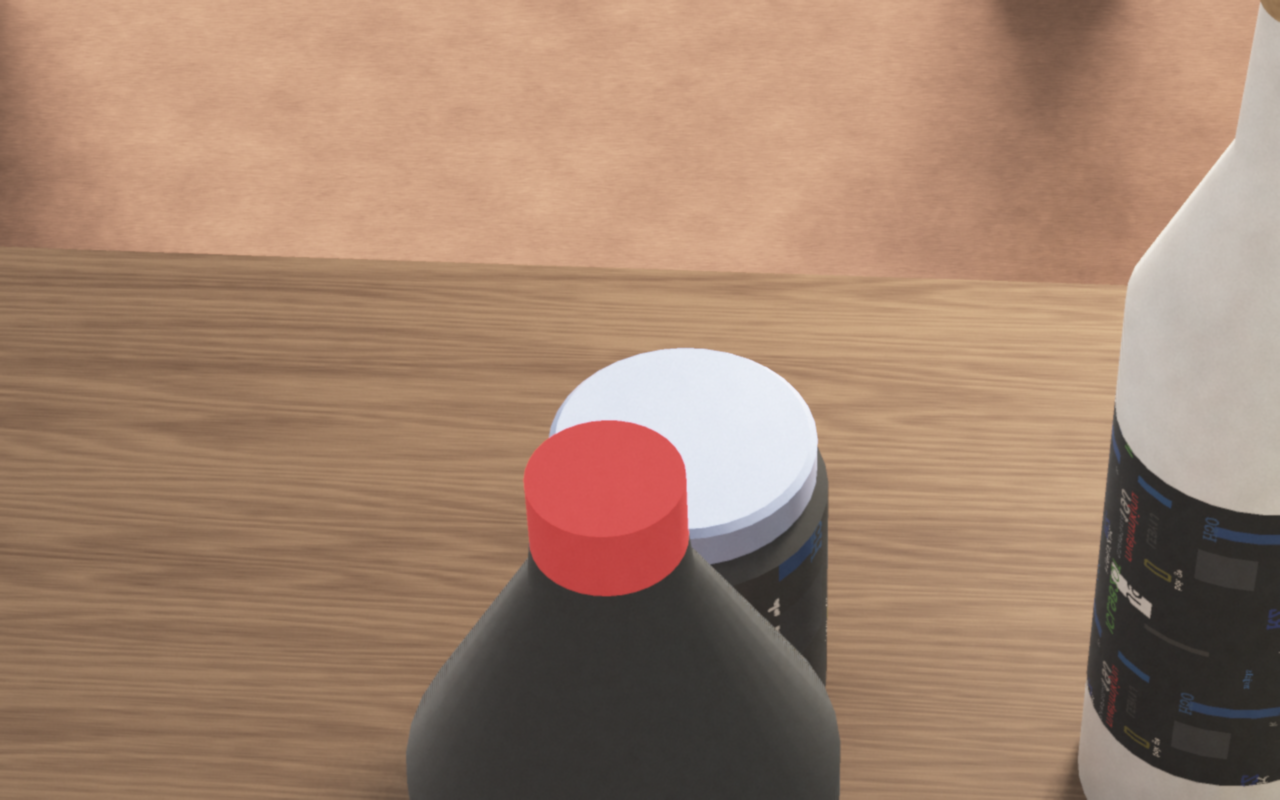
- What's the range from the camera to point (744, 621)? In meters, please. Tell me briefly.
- About 0.576 meters.
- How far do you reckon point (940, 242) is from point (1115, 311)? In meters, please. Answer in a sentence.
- My estimate is 1.254 meters.
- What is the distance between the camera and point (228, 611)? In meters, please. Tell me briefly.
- Maybe 0.943 meters.
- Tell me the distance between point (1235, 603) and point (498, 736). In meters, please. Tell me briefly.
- Straight line: 0.277 meters.
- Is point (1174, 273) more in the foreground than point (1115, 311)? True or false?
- True
